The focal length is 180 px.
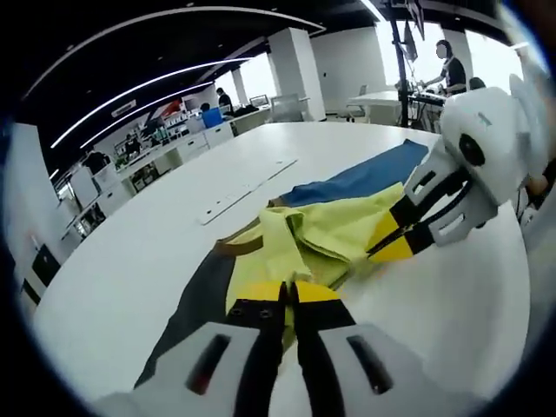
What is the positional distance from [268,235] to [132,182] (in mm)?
4656

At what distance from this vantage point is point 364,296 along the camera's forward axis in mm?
157

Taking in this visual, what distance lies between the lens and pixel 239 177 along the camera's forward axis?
46.7cm

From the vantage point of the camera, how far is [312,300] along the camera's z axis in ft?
0.279

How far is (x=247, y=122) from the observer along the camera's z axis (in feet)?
8.206

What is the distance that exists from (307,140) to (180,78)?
641.3 centimetres

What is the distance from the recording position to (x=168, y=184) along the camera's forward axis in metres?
0.595

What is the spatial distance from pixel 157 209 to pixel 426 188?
1.929ft

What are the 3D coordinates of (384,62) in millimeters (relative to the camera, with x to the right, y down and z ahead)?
(2350, -3411, 2911)

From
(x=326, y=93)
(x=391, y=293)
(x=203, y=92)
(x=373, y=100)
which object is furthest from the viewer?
(x=203, y=92)

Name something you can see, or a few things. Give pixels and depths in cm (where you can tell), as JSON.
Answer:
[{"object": "white table", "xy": [130, 252]}, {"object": "yellow garment", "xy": [334, 230], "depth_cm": 22.4}, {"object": "template", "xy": [247, 193], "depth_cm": 38.5}]

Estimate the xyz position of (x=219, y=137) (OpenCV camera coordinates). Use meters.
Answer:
(-0.854, -0.851, 2.122)

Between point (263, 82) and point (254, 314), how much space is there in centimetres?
609.2

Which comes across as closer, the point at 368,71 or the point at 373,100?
the point at 373,100

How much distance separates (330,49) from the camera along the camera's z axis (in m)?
3.479

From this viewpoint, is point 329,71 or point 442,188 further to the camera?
point 329,71

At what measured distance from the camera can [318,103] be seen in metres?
3.988

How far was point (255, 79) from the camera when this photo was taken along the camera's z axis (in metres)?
4.850
